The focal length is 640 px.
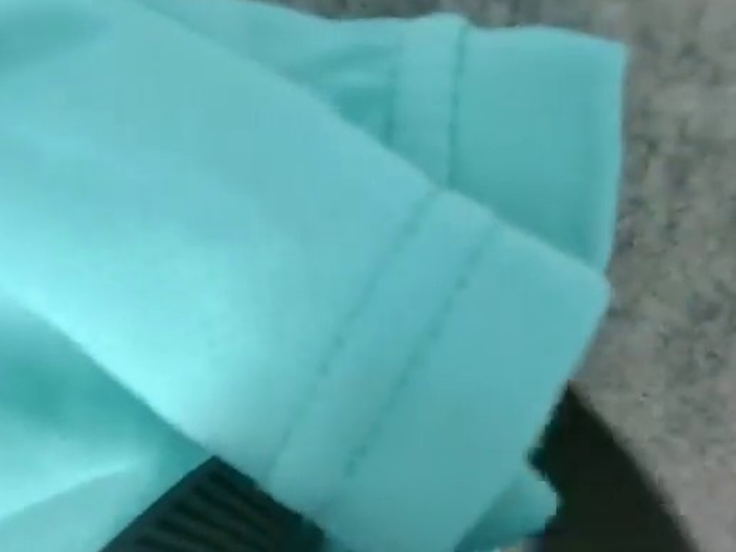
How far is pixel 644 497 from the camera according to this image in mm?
93

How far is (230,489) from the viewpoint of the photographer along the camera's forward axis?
0.10 meters

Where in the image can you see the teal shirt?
(360, 275)

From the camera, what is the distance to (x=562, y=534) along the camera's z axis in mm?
85

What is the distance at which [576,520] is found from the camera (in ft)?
0.29

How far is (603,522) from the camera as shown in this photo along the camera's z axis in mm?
88

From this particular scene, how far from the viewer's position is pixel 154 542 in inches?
3.35
